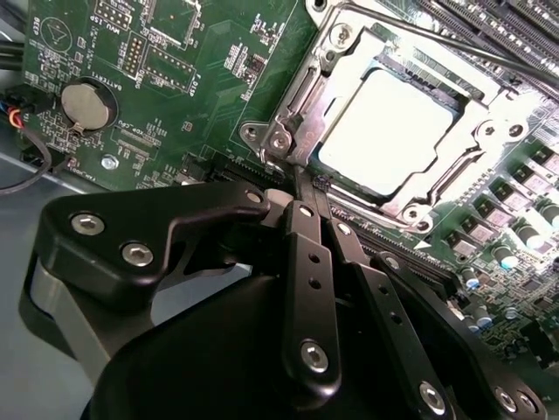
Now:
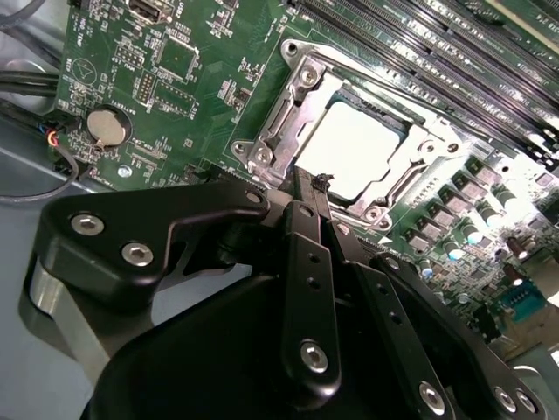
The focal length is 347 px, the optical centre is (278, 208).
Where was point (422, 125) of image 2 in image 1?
[481, 101]
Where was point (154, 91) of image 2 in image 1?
[144, 60]
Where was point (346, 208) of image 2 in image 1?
[379, 206]
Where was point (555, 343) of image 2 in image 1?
out of view
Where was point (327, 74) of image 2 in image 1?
[364, 34]
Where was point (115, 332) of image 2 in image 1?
on the gripper
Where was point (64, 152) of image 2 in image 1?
[33, 138]
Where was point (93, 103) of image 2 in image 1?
[68, 76]
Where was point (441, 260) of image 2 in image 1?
[488, 268]
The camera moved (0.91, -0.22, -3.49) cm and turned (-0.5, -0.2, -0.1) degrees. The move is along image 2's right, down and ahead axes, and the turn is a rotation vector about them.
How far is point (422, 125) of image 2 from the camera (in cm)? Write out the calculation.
In image 1: (481, 101)
Lens distortion: small
Without the rotation = (481, 101) rotated by (0.5, 0.2, 0.1) degrees = (483, 98)
Disparity in x = 483 - 422 = 61 px
Pixels from centre = 483 - 278 = 205 px
Depth = (focal length * move right - pixels from centre * move ahead) / disparity = (347 * 0.91 - 205 * (-3.49)) / 61 = (315.77 - (-715.45)) / 61 = 1031.22 / 61 = 16.9 cm
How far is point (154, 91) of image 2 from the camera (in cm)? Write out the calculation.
In image 1: (144, 60)
Lens distortion: small
Without the rotation = (144, 60) rotated by (0.5, 0.2, 0.1) degrees = (145, 56)
Disparity in y = 56 - 91 = -35 px
Pixels from centre = 56 - 208 = -152 px
Depth = (focal length * move down - pixels from centre * move ahead) / disparity = (347 * (-0.22) - (-152) * (-3.49)) / (-35) = (-76.34 - 530.48) / (-35) = -606.82 / (-35) = 17.3 cm
